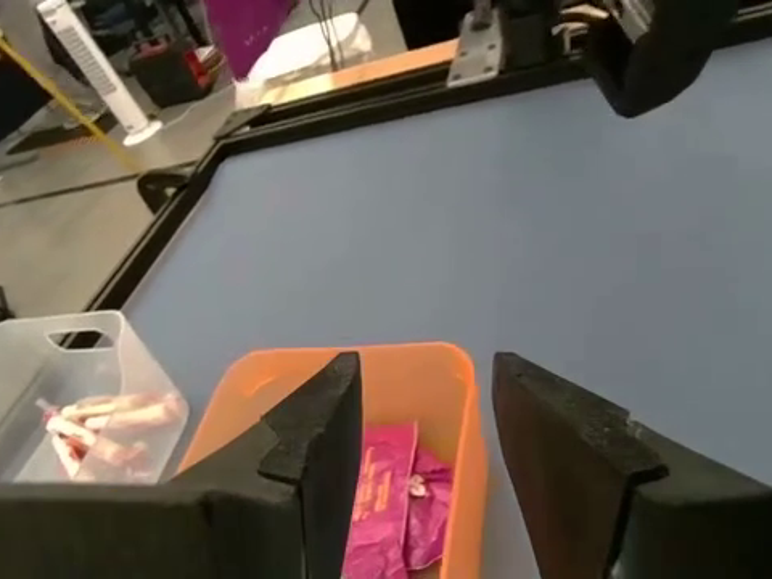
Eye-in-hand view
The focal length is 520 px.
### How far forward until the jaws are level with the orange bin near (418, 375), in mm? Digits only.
116

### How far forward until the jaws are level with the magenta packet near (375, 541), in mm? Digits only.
83

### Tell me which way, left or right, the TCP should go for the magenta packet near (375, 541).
left

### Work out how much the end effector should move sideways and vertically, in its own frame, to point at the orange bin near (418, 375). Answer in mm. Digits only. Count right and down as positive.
(6, 61)

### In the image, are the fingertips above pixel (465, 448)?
yep

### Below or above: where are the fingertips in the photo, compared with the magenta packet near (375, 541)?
above

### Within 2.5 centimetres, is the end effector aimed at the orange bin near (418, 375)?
nope

